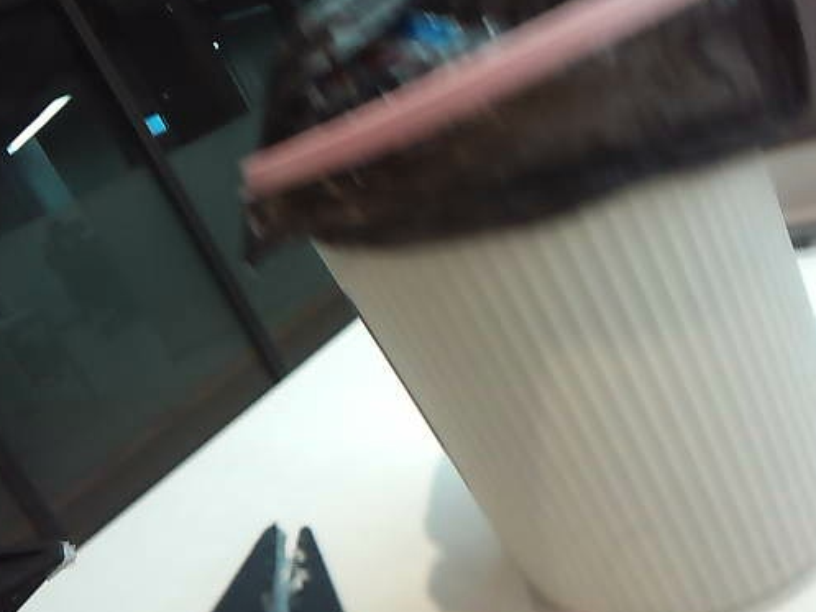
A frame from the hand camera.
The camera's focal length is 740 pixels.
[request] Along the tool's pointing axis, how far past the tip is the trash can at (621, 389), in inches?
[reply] Around 6.2 inches
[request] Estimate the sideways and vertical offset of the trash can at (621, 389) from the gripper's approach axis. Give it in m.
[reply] 0.110 metres to the right / 0.120 metres down
